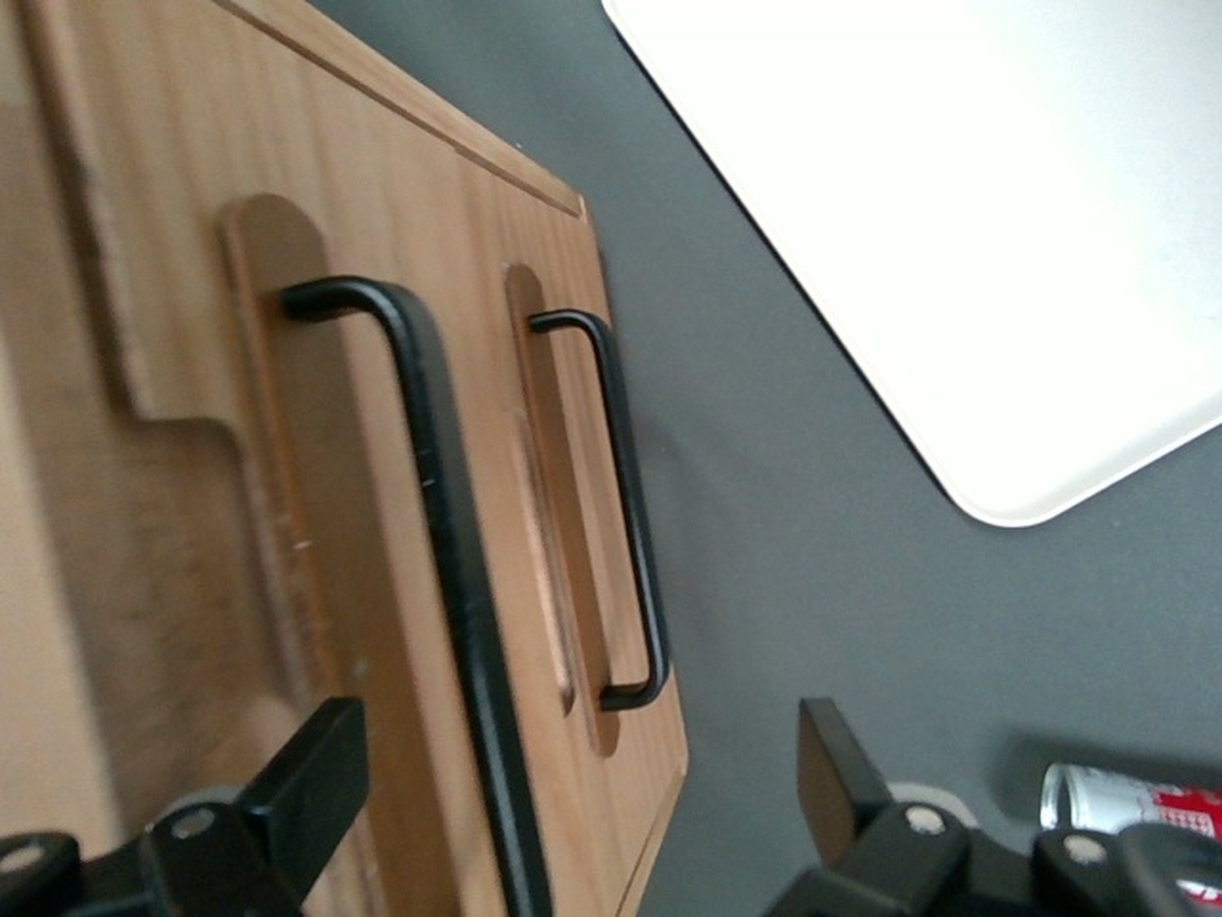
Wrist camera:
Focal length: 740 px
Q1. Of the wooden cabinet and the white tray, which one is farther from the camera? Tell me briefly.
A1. the white tray

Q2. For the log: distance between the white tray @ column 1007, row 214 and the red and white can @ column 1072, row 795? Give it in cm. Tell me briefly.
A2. Looks like 29.5 centimetres.

